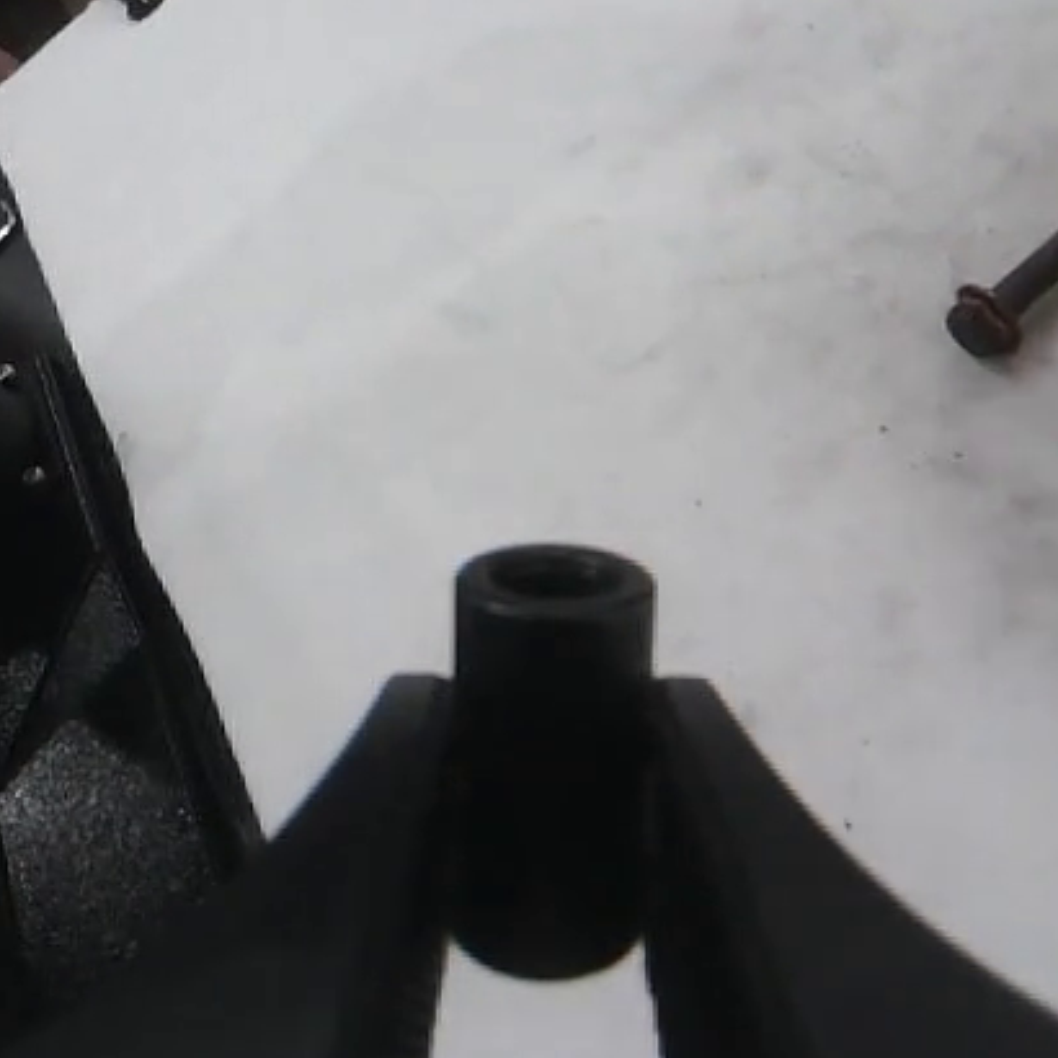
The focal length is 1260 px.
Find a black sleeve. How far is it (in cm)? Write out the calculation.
Location: (550, 757)
Opposite edges: (537, 980), (560, 544)
Size in pixels = sqrt((560 - 537)^2 + (980 - 544)^2) = 437 px
Physical size: about 3.7 cm
Depth = focal length * physical size / size in pixels = 1260 * 3.7 / 437 = 10.7 cm
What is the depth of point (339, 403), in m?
0.441
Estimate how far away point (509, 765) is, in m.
0.106
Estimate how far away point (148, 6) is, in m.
0.693
